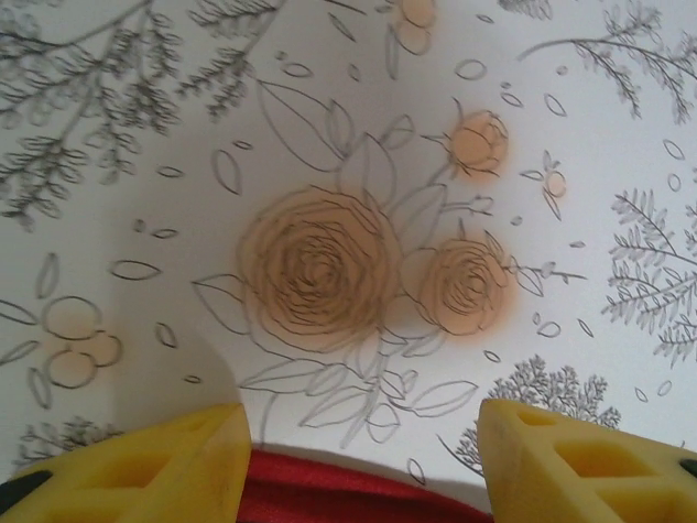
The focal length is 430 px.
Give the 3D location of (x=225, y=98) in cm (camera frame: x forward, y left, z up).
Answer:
(9.3, 2.7, 3.5)

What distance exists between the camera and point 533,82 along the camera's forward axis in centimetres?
12.3

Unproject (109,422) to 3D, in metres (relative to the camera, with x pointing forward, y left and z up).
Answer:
(0.086, 0.048, -0.032)

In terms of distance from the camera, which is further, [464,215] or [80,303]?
[464,215]

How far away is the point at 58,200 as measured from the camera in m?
0.082

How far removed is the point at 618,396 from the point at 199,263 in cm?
13.8

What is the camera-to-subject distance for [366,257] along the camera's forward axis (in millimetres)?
106

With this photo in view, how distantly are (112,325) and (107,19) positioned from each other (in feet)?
0.199

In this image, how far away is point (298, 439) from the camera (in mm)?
101

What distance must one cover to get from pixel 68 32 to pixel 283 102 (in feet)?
0.139

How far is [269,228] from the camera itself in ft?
0.318

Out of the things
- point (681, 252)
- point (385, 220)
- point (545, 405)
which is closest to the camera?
point (385, 220)

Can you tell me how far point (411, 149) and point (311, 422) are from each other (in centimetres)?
7.2

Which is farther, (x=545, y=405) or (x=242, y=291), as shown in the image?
(x=545, y=405)

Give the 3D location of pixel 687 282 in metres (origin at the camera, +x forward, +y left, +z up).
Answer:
(0.151, -0.122, -0.008)

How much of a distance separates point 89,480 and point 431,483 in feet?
0.274

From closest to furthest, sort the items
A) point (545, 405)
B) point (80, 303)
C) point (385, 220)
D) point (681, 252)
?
point (80, 303)
point (385, 220)
point (545, 405)
point (681, 252)

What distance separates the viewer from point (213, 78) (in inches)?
3.61

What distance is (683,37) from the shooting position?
14.7 cm

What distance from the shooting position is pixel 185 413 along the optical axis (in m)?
0.084

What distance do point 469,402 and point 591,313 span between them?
52mm

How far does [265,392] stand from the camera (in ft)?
0.320

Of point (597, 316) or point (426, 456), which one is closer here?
point (426, 456)
